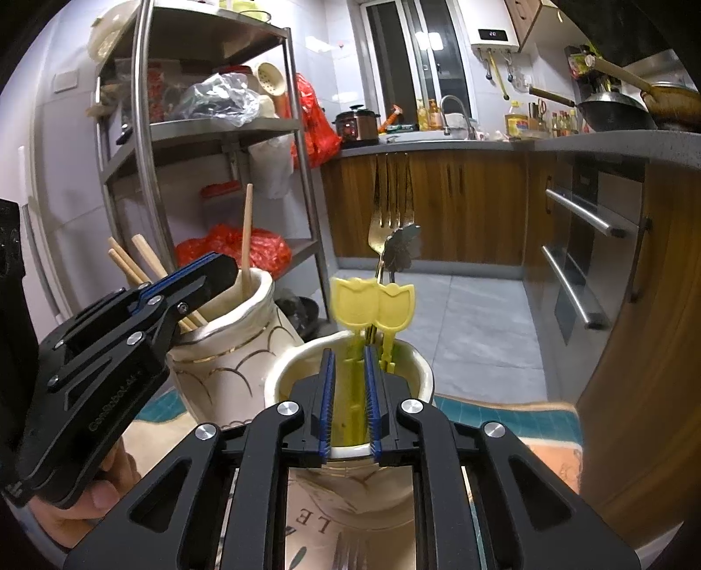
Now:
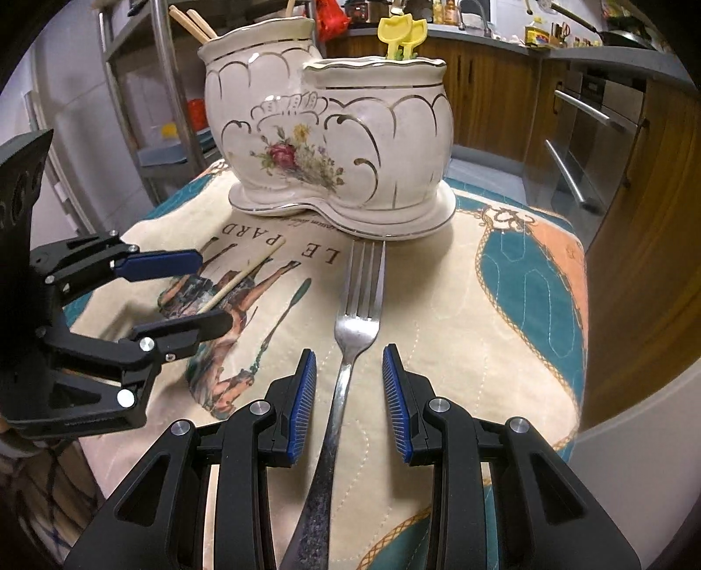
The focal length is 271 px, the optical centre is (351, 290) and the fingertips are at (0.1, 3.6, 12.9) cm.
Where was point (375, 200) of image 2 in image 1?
[360, 500]
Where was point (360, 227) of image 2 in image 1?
[347, 521]
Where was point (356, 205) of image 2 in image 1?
[343, 502]
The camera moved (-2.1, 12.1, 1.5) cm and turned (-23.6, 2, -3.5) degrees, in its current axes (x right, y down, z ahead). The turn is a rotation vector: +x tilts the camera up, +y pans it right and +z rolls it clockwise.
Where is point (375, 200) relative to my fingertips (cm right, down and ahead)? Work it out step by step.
Match in image 1: (360, 500)
Lens distortion: too large to triangulate
Estimated depth ≈ 14.4 cm
Right of the camera ≈ 1.3 cm
Down from the camera ≈ -5.0 cm
Offset = (right, down, depth) - fingertips = (1.3, -5.0, 14.4) - (0.1, 3.6, 12.9) = (1.2, -8.6, 1.5) cm
Between the fingers? no
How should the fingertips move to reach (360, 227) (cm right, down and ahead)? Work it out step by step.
Match in image 1: (347, 521)
Lens distortion: too large to triangulate
Estimated depth ≈ 15.9 cm
Right of the camera = (x - centre x) * depth / focal length = (360 - 351) * 15.9 / 271 = 0.5 cm
Down from the camera = (y - centre y) * depth / focal length = (227 - 290) * 15.9 / 271 = -3.7 cm
Offset = (right, down, depth) - fingertips = (0.5, -3.7, 15.9) - (0.1, 3.6, 12.9) = (0.4, -7.3, 3.0) cm
Between the fingers? no
